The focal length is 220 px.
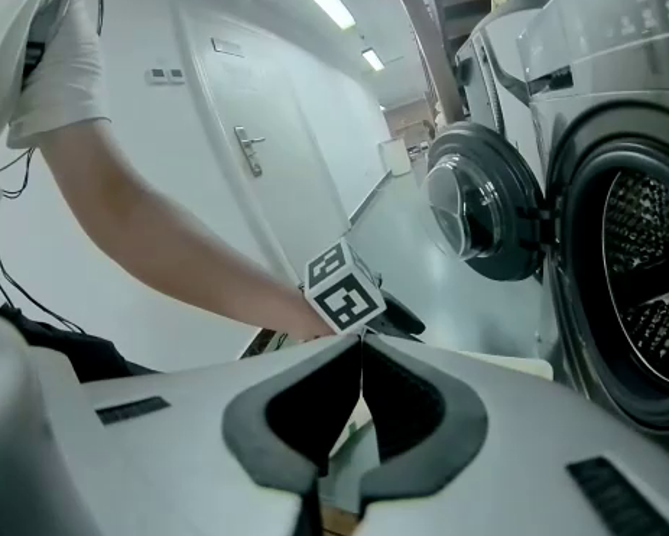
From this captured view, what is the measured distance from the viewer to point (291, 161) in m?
1.58

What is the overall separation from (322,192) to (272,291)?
1.81 metres

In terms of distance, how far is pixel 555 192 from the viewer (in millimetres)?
271

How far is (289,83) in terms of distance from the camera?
1623 mm

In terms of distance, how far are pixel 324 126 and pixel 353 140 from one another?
78.7 cm

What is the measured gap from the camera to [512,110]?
0.45 meters

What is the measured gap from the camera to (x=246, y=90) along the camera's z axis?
119.5 centimetres

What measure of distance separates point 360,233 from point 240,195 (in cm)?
122.4

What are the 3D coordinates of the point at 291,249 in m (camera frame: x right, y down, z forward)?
(-0.299, -0.125, 1.497)

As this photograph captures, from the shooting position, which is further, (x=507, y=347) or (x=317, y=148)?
(x=317, y=148)

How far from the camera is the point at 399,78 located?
11.611 ft

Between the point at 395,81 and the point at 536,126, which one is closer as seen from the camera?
the point at 536,126

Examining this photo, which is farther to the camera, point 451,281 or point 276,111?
point 276,111

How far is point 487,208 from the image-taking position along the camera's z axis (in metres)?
0.41

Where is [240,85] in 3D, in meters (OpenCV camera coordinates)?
(-0.698, -1.214, 1.153)

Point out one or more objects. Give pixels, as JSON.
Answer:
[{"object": "bare forearm", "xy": [177, 226]}, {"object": "machine", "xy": [661, 285]}]

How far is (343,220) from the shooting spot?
2200mm

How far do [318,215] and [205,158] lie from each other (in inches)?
39.95
